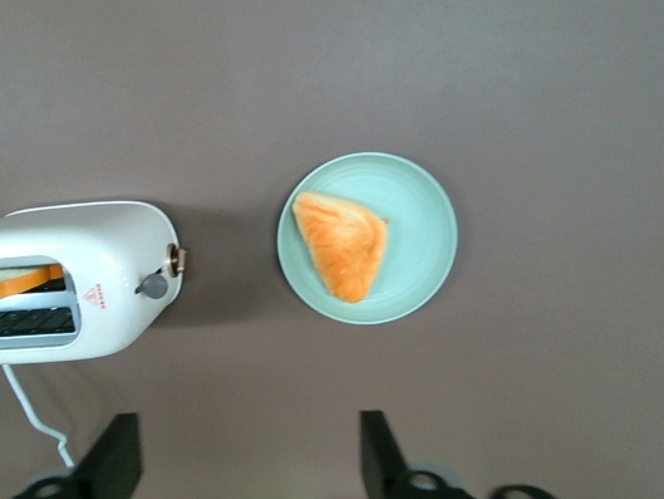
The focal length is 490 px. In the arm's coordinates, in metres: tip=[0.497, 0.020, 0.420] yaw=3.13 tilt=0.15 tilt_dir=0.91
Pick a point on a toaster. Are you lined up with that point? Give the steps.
Toaster: at (112, 255)
Spot straight below the gripper: (308, 212)
Offset right in the image ~ -0.171 m
Offset up in the image ~ -0.018 m
Image right, in the arm's axes = (cos(yaw), sin(yaw)) = (cos(3.13), sin(3.13)) = (-1.000, 0.012)
Image up, in the arm's axes = (-sin(yaw), cos(yaw)) = (-0.012, -1.000)
Move = offset right * image right + offset up * image up = -0.171 * (-1.000, 0.012) + (-0.018) * (-0.012, -1.000) = (0.171, 0.016) m
New position = tip + move = (0.497, 0.020) + (0.171, 0.016) = (0.668, 0.036) m
Length of the move = sqrt(0.171**2 + 0.016**2) = 0.172 m
Lined up (within 0.02 m)? 0.172 >= 0.02, so no
